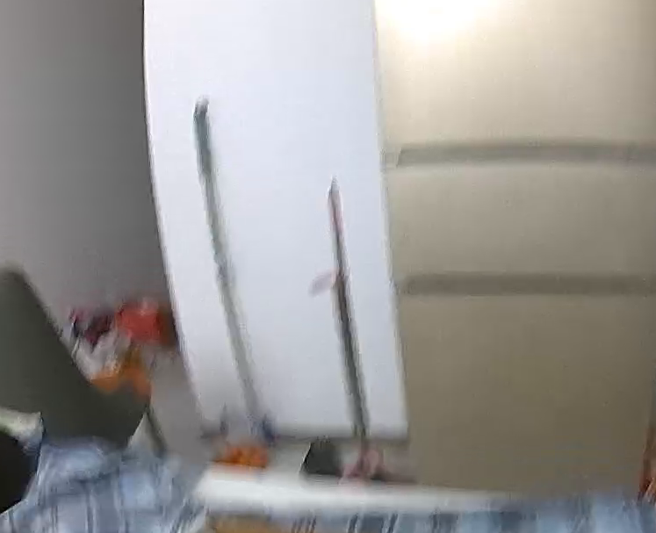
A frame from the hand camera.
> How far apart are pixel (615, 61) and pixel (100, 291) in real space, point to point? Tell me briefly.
Roughly 303.3 centimetres.
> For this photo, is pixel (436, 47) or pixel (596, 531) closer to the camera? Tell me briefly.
Looks like pixel (596, 531).
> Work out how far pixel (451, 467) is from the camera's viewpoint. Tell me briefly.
About 111.1 centimetres.
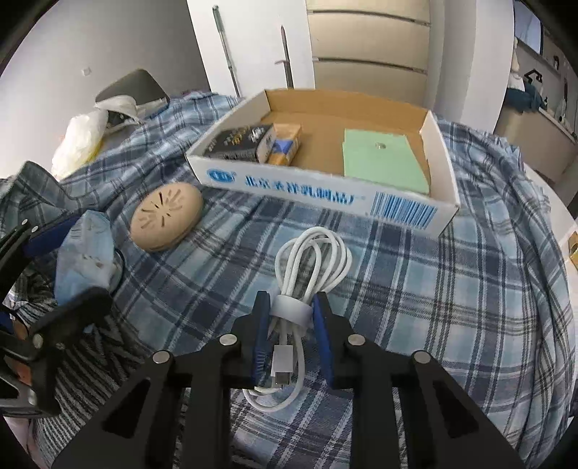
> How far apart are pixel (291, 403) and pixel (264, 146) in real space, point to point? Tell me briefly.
Roughly 20.2 centimetres.
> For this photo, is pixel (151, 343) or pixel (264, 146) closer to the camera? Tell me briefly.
Looks like pixel (151, 343).
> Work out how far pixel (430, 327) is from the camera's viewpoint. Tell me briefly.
About 11.9 centimetres.
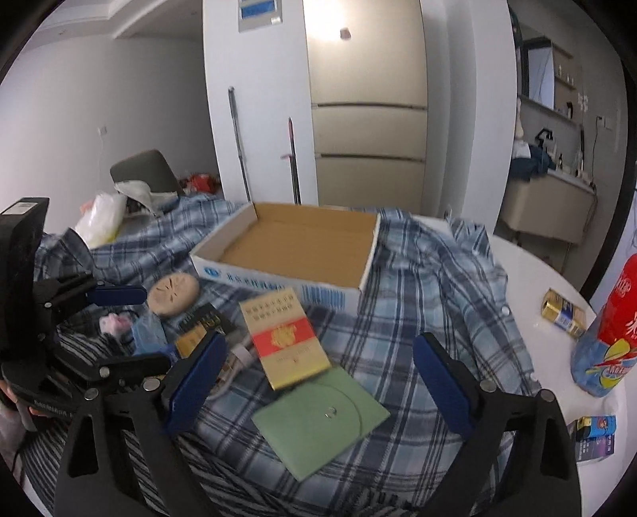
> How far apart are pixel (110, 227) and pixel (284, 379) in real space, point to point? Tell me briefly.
Roughly 48.1 centimetres.
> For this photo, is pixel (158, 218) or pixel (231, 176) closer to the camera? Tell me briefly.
Looks like pixel (158, 218).
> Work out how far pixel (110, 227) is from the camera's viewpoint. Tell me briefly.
About 37.4 centimetres.
